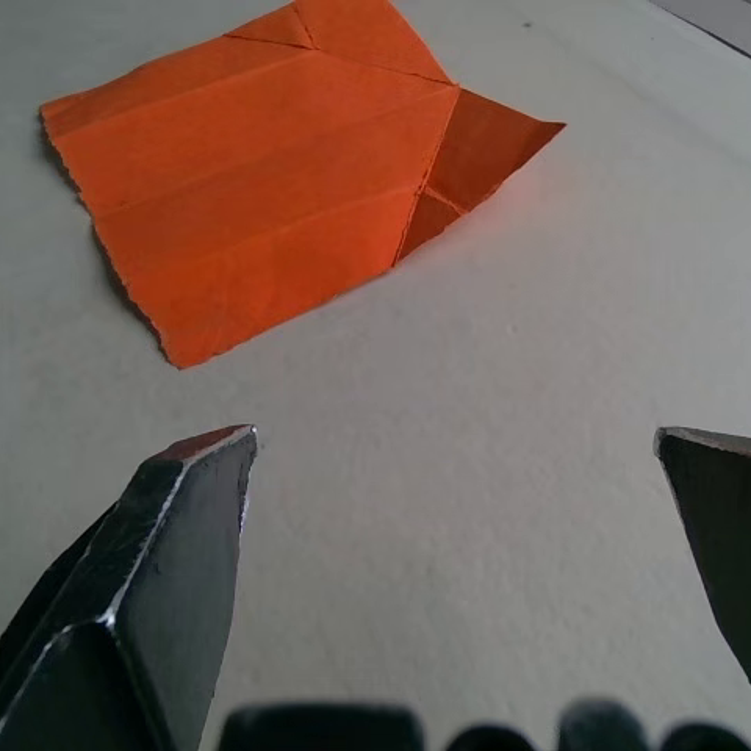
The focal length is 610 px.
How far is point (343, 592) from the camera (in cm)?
14.3
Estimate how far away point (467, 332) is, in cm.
18.2
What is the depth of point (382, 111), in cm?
22.7
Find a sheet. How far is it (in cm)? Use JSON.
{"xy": [282, 155], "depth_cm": 21.5}
